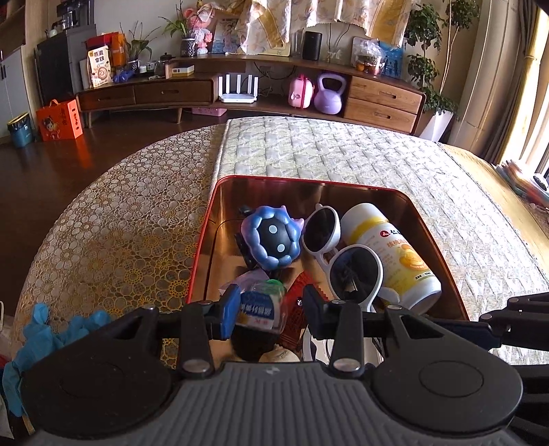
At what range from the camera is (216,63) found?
1404 millimetres

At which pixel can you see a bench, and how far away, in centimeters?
(113, 219), 26.0 centimeters

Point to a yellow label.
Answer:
(387,254)

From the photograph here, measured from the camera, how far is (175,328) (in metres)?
0.09

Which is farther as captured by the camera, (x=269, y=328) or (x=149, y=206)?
(x=149, y=206)

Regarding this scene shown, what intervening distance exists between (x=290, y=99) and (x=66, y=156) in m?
1.56

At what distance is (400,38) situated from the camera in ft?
3.75

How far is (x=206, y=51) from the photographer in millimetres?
1429

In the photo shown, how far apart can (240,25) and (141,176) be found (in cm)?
155.5

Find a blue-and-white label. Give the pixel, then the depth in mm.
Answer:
(257, 308), 139 mm

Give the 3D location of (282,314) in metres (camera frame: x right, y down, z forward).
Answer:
(0.007, 0.050, 0.145)

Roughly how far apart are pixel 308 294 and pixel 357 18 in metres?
1.75

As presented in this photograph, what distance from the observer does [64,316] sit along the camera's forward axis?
0.17 meters

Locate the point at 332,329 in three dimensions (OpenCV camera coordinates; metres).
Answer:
(0.026, 0.042, 0.100)

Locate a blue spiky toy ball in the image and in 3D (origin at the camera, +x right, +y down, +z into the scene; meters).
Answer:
(269,236), at (-0.001, 0.006, 0.183)

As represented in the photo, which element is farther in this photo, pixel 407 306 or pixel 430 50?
pixel 430 50

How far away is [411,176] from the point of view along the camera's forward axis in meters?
0.38

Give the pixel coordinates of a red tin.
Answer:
(202, 240)

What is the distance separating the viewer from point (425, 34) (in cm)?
105.2

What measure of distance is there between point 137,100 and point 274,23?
104.6 cm

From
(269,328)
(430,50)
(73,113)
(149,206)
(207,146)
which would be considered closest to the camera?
(269,328)

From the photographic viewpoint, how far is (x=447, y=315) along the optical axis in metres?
0.15

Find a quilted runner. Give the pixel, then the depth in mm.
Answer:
(343,154), 402 mm
